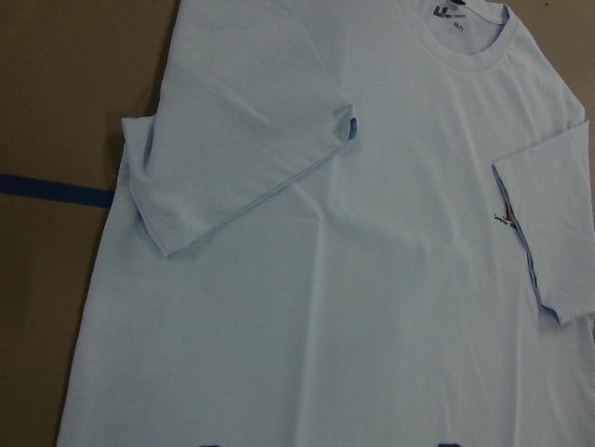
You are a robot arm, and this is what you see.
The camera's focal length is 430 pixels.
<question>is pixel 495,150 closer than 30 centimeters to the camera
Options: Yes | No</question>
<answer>No</answer>
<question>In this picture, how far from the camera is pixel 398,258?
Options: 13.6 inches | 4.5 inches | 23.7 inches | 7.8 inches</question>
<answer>13.6 inches</answer>
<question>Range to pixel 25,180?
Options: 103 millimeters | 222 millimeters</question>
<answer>222 millimeters</answer>
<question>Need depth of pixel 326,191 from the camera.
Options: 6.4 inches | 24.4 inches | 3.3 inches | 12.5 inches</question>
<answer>12.5 inches</answer>
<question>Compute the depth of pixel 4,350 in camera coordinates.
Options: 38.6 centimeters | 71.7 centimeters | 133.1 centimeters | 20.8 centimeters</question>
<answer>20.8 centimeters</answer>
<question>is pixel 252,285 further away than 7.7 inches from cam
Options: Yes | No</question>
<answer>Yes</answer>
